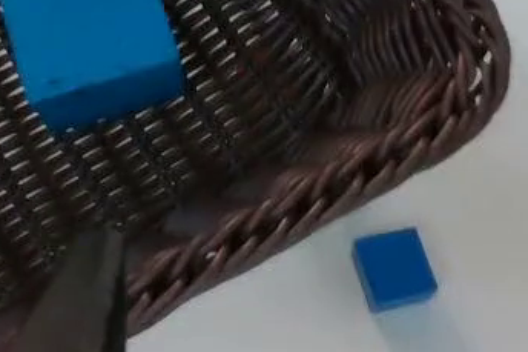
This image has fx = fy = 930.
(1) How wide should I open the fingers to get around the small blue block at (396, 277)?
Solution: The small blue block at (396, 277): about 0.031 metres.
